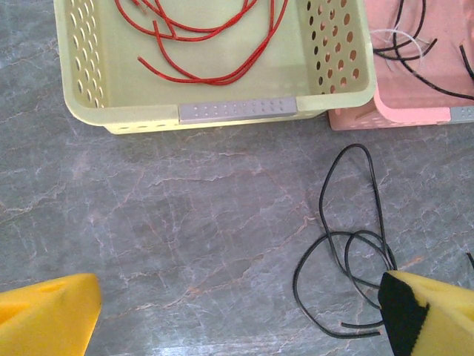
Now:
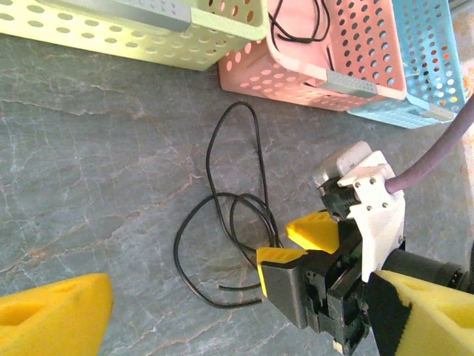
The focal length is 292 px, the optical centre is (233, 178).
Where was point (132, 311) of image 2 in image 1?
[261, 335]
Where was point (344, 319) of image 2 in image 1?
out of view
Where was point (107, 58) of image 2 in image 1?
[229, 127]
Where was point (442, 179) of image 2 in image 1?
out of view
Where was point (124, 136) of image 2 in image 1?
[247, 191]
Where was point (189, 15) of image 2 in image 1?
[295, 106]
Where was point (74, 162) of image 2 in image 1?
[212, 219]
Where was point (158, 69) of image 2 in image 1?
[271, 125]
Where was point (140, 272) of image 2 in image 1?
[266, 304]
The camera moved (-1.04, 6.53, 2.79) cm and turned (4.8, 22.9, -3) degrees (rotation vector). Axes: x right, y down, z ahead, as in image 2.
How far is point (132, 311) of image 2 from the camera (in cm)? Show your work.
Same point in image 1: (261, 335)
Lens distortion: small
Corrected for the turn = (261, 335) rotated by (-4.8, -22.9, 3) degrees = (130, 376)
Shift in y = 376 - 311 = 65 px
Pixels from centre = 376 - 178 = 198 px
Depth = (focal length × move down - pixels from centre × move ahead) / shift = (292 × 6.53 - 198 × 2.79) / 65 = (1906.76 - 552.42) / 65 = 1354.34 / 65 = 20.8 cm
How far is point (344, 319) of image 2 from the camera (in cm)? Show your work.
Same point in image 1: out of view, so can't triangulate
Estimated depth ≈ 17.5 cm
